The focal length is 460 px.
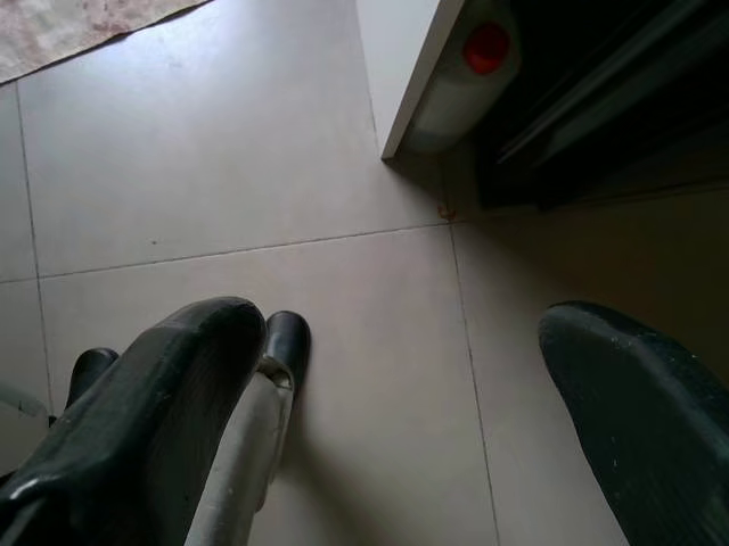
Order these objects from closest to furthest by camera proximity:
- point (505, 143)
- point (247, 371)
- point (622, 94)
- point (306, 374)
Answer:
point (247, 371) → point (622, 94) → point (505, 143) → point (306, 374)

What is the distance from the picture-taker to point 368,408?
2.134ft

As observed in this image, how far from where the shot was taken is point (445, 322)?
66.0 centimetres

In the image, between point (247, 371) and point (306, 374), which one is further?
point (306, 374)

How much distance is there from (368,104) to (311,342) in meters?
0.355

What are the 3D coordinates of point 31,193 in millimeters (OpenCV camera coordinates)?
(-481, -109, 657)

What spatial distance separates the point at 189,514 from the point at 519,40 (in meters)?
0.489

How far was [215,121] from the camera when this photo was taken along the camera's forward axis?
664 mm

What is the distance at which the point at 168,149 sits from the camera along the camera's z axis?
66.2cm

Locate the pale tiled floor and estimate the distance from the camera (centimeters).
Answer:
(227, 171), 66.2 centimeters

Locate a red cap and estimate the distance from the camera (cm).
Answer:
(474, 67), 43.5 cm

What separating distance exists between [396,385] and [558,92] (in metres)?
0.425

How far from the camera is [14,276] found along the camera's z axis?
651 millimetres

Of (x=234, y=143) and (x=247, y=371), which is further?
(x=234, y=143)

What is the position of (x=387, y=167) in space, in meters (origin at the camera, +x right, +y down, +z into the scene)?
(0.032, -0.147, 0.664)

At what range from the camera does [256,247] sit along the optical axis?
2.165 ft

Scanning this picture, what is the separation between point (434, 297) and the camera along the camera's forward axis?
0.660 meters

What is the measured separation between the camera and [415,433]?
0.653 m

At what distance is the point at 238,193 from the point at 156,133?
0.487 ft
